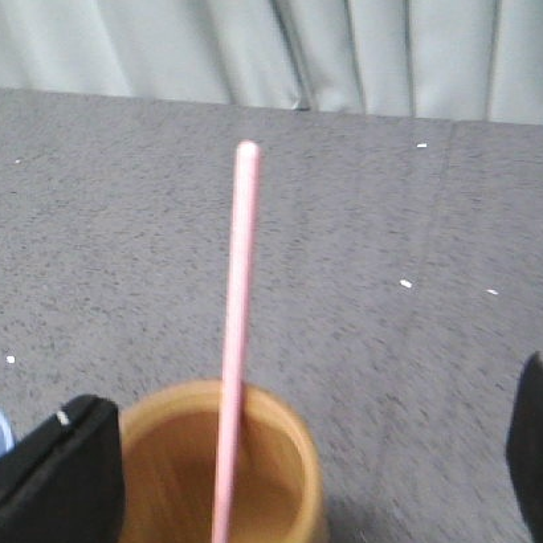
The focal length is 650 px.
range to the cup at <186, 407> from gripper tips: 14.1 centimeters.
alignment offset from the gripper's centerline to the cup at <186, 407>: 4.6 centimeters left, 6.9 centimeters down.
